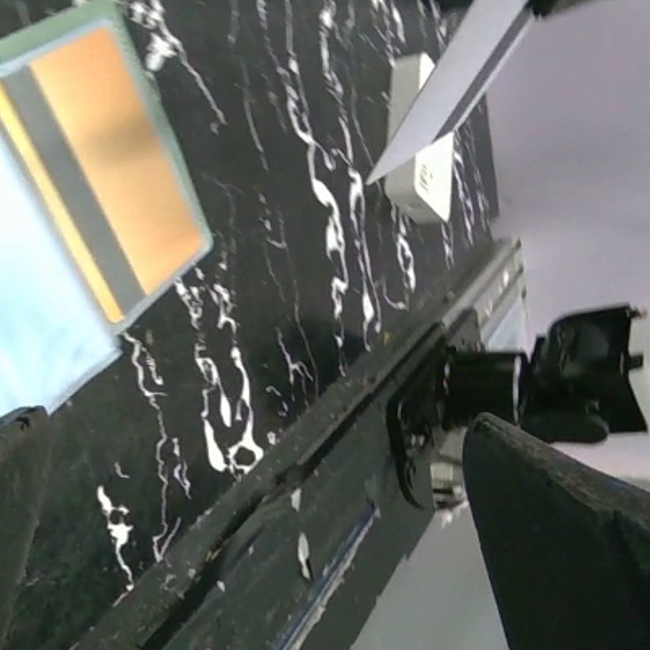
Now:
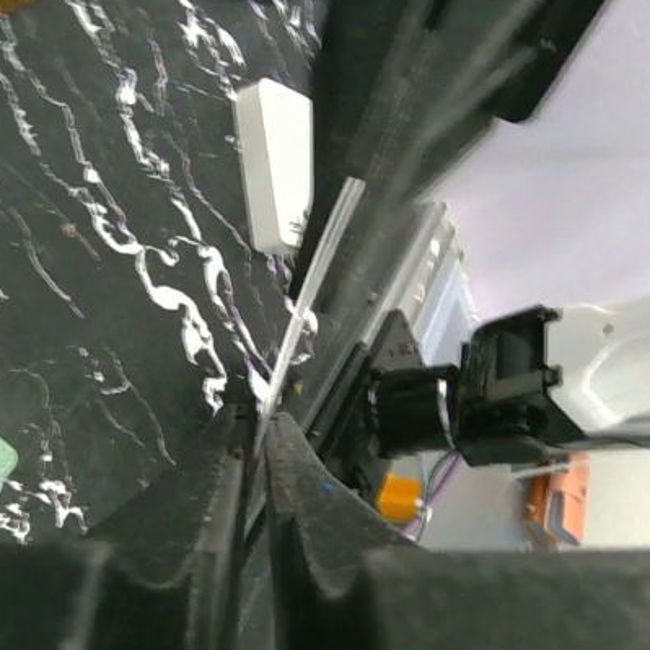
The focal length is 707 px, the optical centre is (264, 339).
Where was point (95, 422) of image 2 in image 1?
[258, 260]
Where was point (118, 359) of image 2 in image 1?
[282, 219]
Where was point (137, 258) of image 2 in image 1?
[309, 148]
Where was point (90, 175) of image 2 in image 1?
[293, 64]
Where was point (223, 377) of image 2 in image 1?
[346, 283]
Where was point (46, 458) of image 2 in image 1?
[222, 265]
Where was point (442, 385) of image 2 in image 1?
[517, 363]
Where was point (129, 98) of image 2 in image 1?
[327, 22]
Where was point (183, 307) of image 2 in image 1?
[330, 207]
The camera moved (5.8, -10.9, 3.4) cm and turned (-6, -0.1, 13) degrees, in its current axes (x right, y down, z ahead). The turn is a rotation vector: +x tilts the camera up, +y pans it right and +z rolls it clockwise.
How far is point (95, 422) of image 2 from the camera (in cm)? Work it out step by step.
Same point in image 1: (258, 260)
Lens distortion: small
With the camera's turn undone = (258, 260) rotated by (6, 0.1, -13) degrees = (233, 188)
Parallax in y = 188 - 422 = -234 px
Pixels from centre = 188 - 339 = -151 px
Depth = (focal length · move down - pixels from centre · move ahead) / parallax = (707 · (-10.9) - (-151) · 3.4) / (-234) = (-7706.3 - (-513.4)) / (-234) = -7192.9 / (-234) = 30.7 cm
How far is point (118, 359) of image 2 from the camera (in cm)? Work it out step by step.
Same point in image 1: (282, 219)
Lens distortion: small
With the camera's turn undone = (282, 219) rotated by (6, 0.1, -13) degrees = (247, 141)
Parallax in y = 141 - 359 = -218 px
Pixels from centre = 141 - 339 = -198 px
Depth = (focal length · move down - pixels from centre · move ahead) / parallax = (707 · (-10.9) - (-198) · 3.4) / (-218) = (-7706.3 - (-673.2)) / (-218) = -7033.1 / (-218) = 32.3 cm
